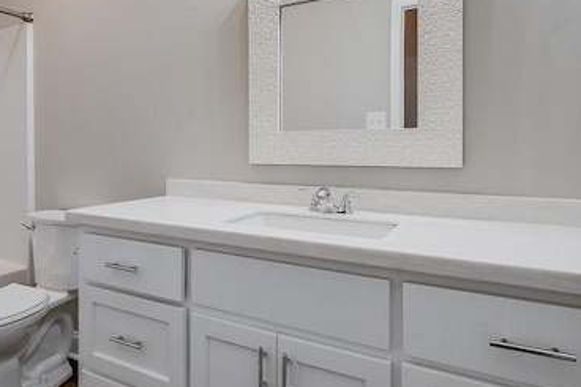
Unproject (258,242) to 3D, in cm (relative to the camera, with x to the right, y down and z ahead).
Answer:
(-9, 12, 108)

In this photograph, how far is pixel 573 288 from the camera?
2.82ft

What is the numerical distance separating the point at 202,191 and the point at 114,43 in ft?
2.91

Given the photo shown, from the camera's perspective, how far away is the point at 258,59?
1638mm

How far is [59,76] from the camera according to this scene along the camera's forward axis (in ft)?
7.04

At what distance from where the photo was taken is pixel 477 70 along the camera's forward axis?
4.61 ft

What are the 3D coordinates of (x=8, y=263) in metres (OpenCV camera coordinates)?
(-1.65, 0.41, 2.36)

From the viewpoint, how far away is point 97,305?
136 centimetres

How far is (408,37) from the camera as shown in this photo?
4.77 feet

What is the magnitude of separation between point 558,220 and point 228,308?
0.92 metres

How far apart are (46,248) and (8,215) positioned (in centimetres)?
59

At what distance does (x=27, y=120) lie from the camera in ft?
7.33

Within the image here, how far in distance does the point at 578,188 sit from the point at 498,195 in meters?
0.18

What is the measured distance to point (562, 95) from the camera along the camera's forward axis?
1.33m

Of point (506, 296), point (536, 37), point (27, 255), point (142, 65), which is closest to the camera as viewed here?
point (506, 296)

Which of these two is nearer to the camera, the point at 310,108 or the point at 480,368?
the point at 480,368

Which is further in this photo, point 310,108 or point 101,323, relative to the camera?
point 310,108

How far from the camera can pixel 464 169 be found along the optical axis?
1.45 m

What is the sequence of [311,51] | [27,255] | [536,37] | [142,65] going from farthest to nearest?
1. [27,255]
2. [142,65]
3. [311,51]
4. [536,37]

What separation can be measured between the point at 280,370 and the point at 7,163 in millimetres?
2134

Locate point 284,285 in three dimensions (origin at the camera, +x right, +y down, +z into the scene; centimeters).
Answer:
(-2, 22, 109)

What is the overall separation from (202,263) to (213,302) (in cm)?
11
